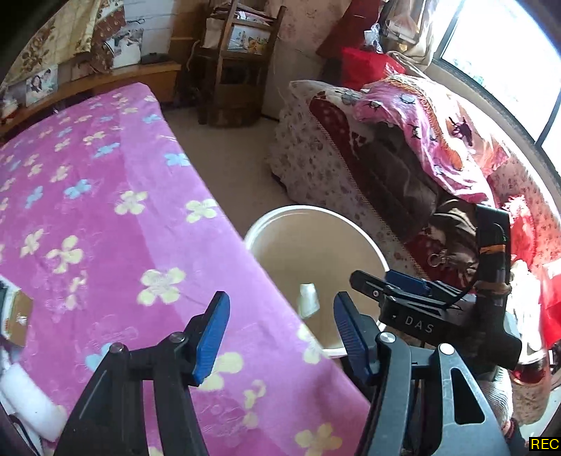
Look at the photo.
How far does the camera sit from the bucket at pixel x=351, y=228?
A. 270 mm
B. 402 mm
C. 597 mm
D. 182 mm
B

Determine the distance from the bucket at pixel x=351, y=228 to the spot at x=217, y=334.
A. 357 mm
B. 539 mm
A

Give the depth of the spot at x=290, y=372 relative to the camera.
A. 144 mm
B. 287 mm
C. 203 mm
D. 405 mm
A

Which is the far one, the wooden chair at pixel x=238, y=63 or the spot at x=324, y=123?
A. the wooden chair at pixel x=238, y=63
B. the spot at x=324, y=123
A

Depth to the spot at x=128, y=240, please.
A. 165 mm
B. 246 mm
A

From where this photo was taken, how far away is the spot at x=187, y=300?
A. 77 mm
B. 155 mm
B

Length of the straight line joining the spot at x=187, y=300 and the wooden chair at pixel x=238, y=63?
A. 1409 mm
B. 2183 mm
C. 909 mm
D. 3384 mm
A

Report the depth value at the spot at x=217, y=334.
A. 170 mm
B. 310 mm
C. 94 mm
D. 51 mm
C

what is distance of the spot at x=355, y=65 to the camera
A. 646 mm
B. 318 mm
A

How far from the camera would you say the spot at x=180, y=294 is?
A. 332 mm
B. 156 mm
B

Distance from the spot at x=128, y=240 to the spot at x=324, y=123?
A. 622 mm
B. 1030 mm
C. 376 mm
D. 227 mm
A

